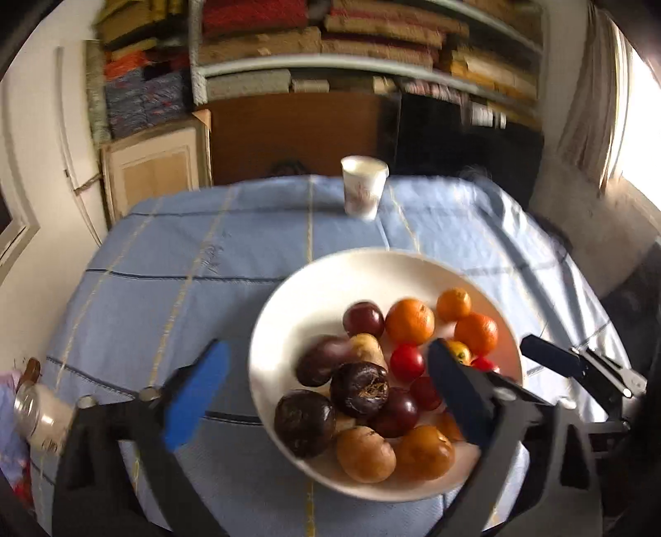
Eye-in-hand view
1. For this photo, is the dark brownish fruit at (304,422) or the fruit bowl at (306,308) closer to the camera?
a) the fruit bowl
b) the dark brownish fruit
b
2. Estimate the camera's range to the white paper cup at (363,174).
a) 698 millimetres
b) 349 millimetres
b
3. Please check if the white paper cup at (363,174)'s width goes beyond 34 millimetres.
a) No
b) Yes
b
